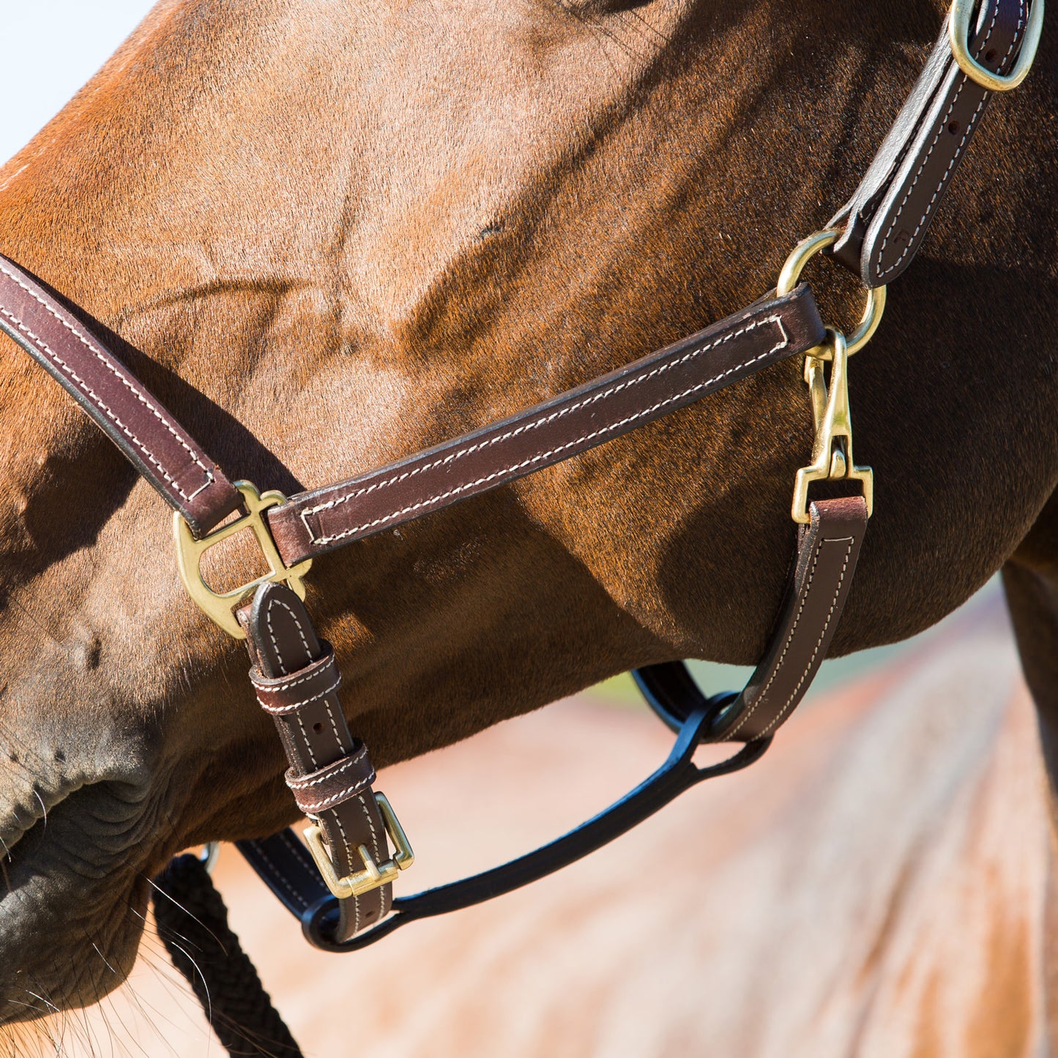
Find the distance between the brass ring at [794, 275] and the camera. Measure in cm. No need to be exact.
69 centimetres
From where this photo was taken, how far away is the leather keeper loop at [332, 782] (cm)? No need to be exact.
69 centimetres
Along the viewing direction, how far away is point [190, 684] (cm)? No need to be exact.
68 centimetres
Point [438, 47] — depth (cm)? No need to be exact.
68 centimetres
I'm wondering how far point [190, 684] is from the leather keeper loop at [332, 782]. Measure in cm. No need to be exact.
7 centimetres
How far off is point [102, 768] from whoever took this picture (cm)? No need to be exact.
67 centimetres
